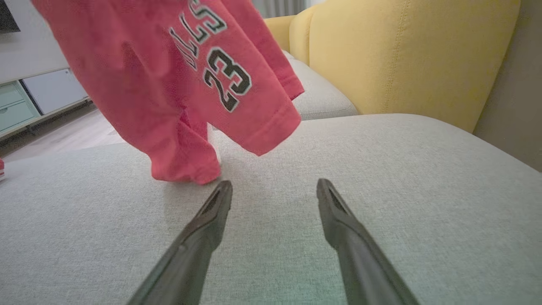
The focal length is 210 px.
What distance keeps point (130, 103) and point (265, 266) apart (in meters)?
0.180

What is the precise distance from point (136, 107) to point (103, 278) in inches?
5.92

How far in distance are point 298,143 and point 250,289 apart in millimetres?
224

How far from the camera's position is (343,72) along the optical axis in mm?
792

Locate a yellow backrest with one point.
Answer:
[402, 55]

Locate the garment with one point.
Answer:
(178,84)

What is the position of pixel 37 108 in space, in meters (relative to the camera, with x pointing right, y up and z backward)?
(-2.033, 0.386, -1.757)

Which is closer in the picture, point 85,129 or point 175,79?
point 175,79

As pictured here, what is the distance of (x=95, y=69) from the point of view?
0.513 feet

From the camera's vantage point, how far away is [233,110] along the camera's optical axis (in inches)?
6.05

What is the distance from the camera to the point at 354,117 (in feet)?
1.451

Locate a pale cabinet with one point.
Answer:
(24, 101)

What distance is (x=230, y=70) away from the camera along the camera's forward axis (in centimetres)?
14.1

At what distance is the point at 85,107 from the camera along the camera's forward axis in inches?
101.40

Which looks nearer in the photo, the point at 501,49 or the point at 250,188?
the point at 250,188

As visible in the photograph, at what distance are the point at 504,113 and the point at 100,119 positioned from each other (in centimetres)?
274.2

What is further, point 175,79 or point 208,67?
point 175,79

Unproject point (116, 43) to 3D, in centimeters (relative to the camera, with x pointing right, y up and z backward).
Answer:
(-11.1, 7.8, -15.3)

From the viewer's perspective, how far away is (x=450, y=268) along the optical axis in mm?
150

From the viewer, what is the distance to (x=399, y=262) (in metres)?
0.158
